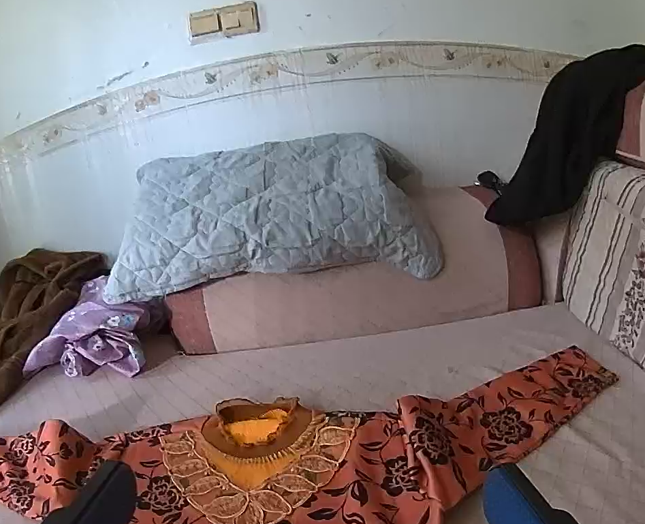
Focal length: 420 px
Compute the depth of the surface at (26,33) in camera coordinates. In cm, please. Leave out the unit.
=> 80.1
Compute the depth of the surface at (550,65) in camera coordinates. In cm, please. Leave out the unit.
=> 91.7
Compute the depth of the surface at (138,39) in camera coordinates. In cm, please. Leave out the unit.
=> 84.9
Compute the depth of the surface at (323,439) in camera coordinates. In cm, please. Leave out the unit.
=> 48.7
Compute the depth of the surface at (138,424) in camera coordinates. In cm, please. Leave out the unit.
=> 59.2
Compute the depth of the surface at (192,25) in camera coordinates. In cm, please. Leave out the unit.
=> 84.6
